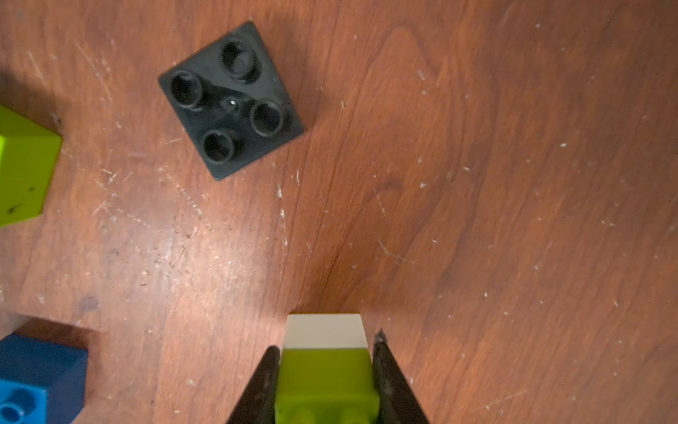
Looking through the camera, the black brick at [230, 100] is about 0.076 meters away.
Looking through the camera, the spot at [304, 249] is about 0.106 meters away.
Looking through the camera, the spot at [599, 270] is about 0.116 meters away.
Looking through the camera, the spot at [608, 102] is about 0.099 meters away.
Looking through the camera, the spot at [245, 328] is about 0.113 meters away.
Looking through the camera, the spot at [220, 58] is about 0.071 meters away.
